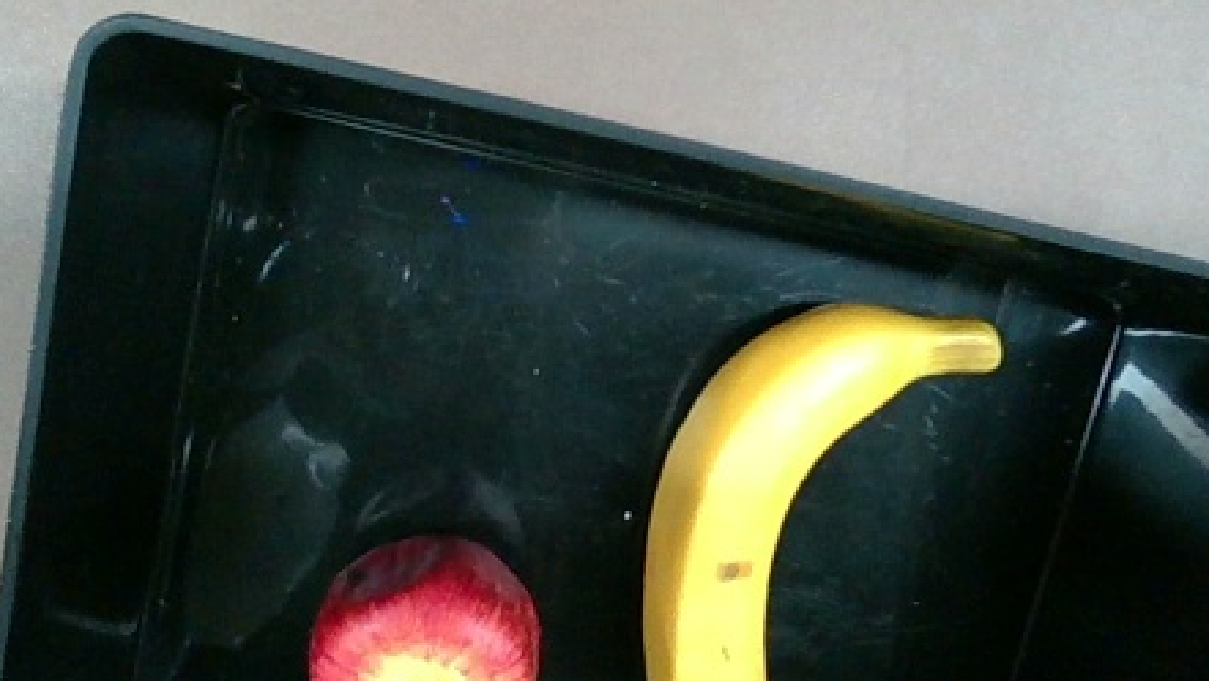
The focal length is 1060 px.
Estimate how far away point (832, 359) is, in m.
0.312
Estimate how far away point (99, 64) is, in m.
0.231
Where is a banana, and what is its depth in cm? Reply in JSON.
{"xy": [832, 362], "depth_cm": 31.2}
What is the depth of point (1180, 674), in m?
0.305
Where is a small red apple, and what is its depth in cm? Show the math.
Location: (425, 633)
Endpoints: (310, 665), (537, 665)
Size in the image = 537 − 310 = 227 px
Actual size ≈ 6.3 cm
Depth = focal length × actual size ÷ size in the image = 1060 × 6.3 ÷ 227 = 29.4 cm
